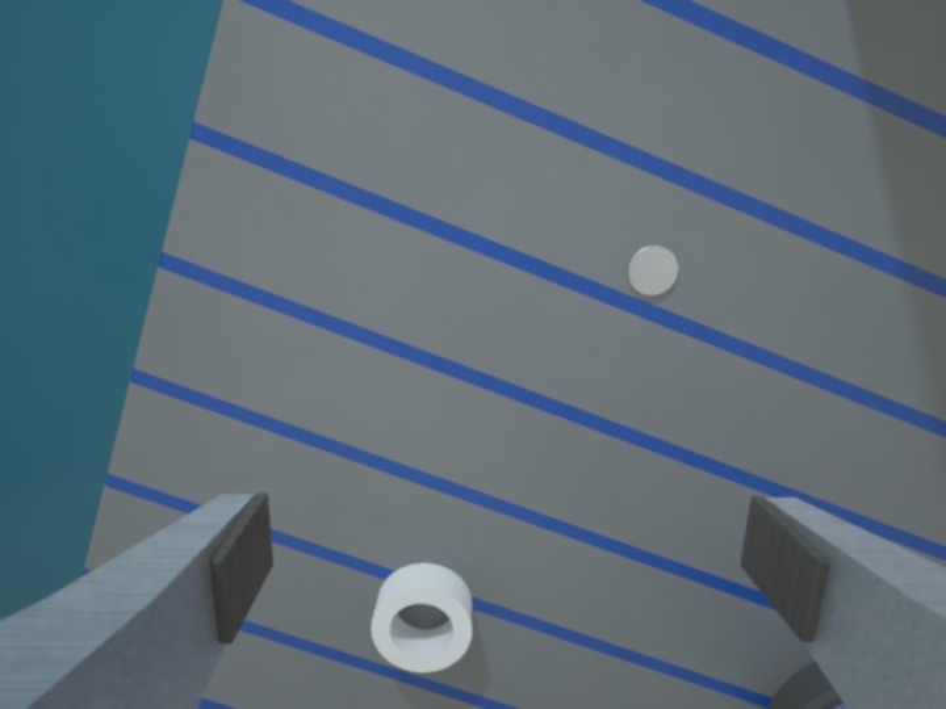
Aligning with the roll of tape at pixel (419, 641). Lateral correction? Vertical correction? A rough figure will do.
Left by 0.03 metres / down by 0.16 metres

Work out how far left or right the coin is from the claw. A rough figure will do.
Right by 0.08 metres

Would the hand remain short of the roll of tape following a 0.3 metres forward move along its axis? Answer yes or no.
No

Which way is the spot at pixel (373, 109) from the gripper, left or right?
Left

